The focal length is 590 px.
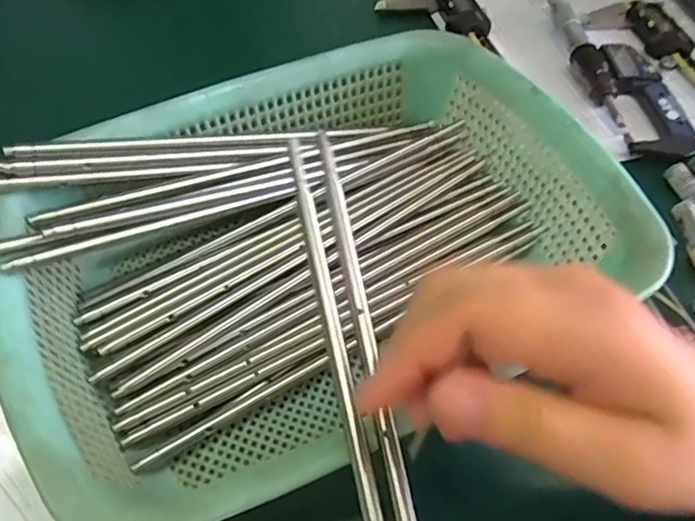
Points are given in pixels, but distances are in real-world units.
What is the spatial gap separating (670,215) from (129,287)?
0.340m

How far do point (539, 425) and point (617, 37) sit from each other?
0.419 metres

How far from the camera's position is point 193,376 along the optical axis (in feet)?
0.967

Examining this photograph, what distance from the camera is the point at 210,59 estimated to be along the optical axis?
754mm

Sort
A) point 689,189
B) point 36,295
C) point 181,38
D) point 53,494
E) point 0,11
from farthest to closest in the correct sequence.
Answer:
point 181,38 → point 0,11 → point 689,189 → point 36,295 → point 53,494

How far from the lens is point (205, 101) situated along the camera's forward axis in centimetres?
33.4

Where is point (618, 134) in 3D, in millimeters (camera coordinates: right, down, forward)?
(188, -87, 412)

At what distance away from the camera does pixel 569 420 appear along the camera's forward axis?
0.159m

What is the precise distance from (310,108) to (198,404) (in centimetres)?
19.1

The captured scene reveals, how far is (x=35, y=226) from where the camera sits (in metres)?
0.294

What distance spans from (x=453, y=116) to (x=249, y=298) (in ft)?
0.595

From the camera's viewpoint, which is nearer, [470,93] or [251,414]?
[251,414]

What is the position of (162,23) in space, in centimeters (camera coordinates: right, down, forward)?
(-23.2, -29.8, 73.8)

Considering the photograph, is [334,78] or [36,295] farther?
[334,78]

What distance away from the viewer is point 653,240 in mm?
282

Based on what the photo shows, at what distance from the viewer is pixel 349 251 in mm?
245

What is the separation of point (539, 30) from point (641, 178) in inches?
6.30

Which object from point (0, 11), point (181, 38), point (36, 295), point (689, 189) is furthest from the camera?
point (181, 38)

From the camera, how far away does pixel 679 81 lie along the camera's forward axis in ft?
1.464

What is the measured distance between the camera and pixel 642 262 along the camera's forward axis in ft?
0.927

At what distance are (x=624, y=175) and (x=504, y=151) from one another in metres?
0.083

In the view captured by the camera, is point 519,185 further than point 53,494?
Yes

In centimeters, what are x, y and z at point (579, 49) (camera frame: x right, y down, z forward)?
(17.8, -16.2, 45.5)
